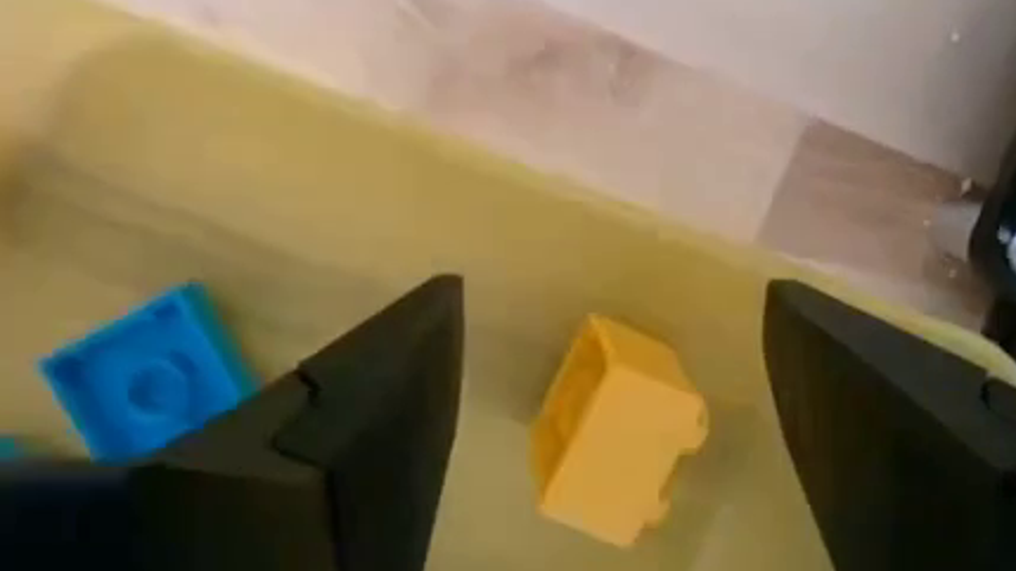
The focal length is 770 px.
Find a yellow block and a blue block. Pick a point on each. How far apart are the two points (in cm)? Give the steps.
Yellow block: pixel (621, 422), depth ≈ 14.1 cm
Blue block: pixel (152, 375), depth ≈ 15.2 cm
Gap across the image ≈ 9.2 cm
Depth gap = 15.2 - 14.1 = 1.1 cm
Straight-line distance = √(gap across the image² + depth gap²) = √(9.2² + 1.1²) = 9.3 cm
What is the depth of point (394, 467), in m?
0.074
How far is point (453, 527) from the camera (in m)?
0.177
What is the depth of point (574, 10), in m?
0.164
